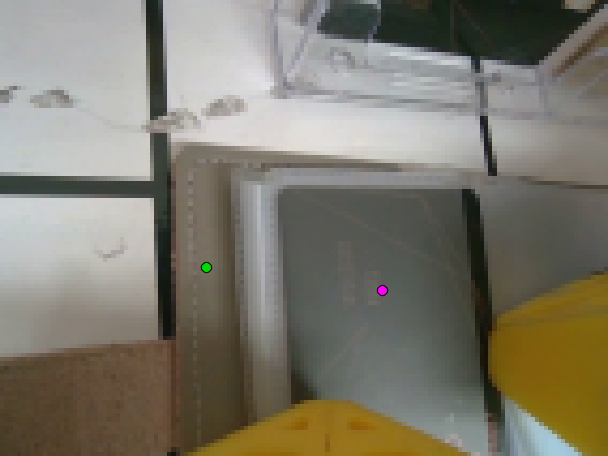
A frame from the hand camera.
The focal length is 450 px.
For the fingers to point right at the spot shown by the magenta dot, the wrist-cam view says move up.
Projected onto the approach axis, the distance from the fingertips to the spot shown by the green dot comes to 18 millimetres.
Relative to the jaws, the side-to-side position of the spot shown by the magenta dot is 12 millimetres to the right.
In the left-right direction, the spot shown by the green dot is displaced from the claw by 27 millimetres to the left.
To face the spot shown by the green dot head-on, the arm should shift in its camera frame up.
